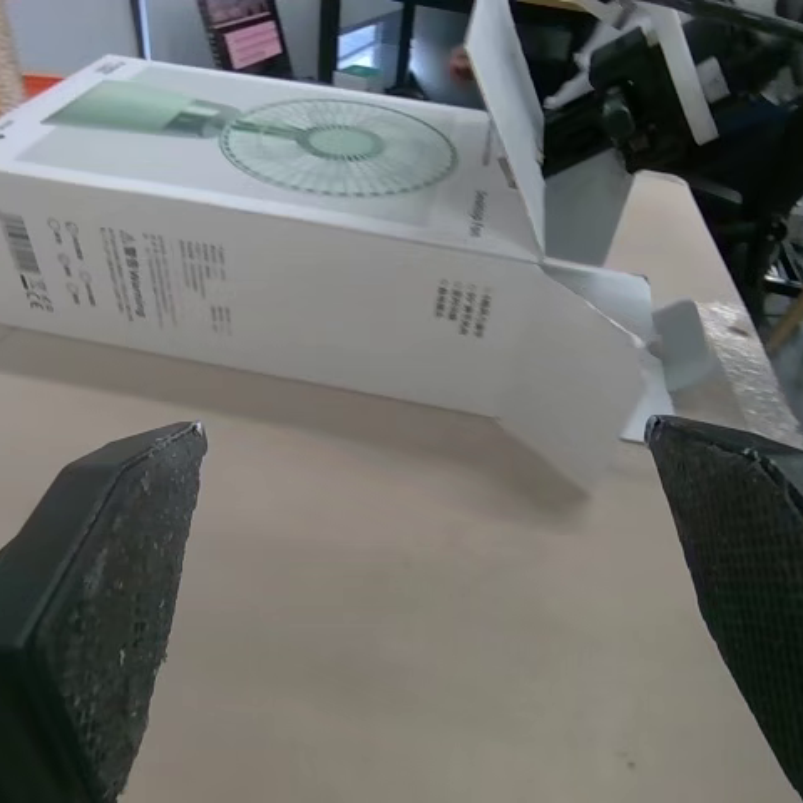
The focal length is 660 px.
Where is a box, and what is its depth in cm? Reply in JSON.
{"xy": [323, 235], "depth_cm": 25.5}
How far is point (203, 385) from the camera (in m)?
0.290
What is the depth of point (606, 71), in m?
0.311
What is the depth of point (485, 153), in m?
0.324
